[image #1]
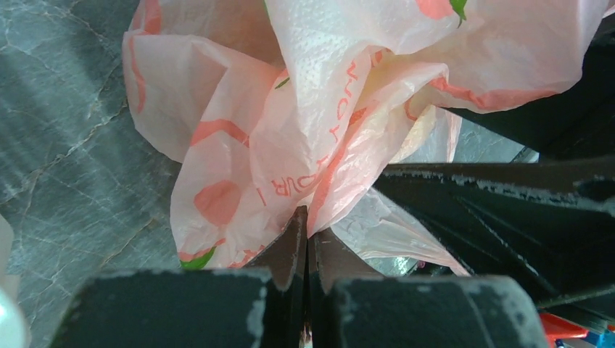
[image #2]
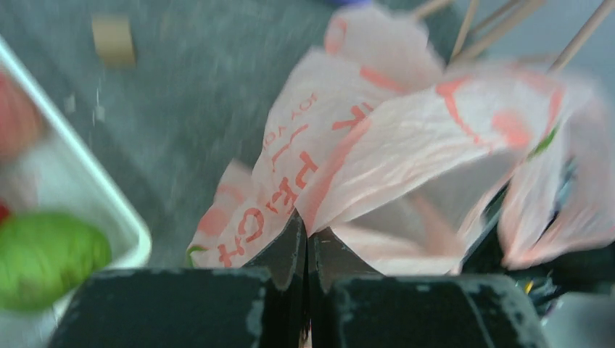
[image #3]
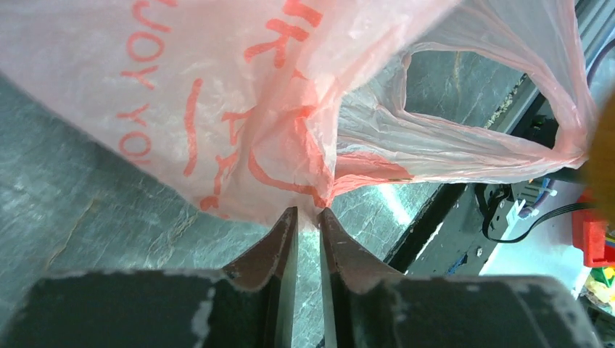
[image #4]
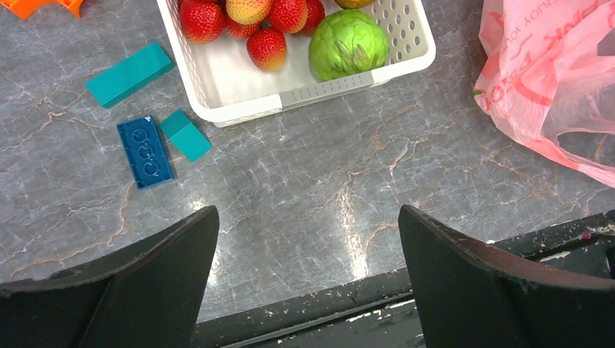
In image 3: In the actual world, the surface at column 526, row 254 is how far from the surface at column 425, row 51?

35.9 cm

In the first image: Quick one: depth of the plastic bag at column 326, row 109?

10.5 cm

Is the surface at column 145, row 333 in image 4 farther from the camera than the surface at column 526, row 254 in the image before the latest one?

No

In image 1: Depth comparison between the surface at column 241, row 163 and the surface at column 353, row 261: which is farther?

The surface at column 241, row 163

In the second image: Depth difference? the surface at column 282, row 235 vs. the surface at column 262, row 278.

7.1 cm

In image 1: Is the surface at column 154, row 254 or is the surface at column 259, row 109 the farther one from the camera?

The surface at column 154, row 254

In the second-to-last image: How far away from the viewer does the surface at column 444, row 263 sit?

29.9 cm

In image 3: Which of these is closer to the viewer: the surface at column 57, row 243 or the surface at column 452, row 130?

The surface at column 57, row 243

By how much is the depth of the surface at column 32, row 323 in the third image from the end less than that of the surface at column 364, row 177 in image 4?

10.1 cm

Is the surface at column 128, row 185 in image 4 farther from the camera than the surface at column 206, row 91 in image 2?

No

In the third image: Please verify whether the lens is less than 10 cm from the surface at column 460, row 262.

No

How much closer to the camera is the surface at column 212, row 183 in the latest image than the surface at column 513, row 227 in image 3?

6.4 cm

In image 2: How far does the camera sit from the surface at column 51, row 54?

29.5 cm

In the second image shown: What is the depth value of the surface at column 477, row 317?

3.0 cm

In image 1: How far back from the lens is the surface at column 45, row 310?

14.0 cm

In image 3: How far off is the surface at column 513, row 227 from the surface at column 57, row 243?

42.3 cm

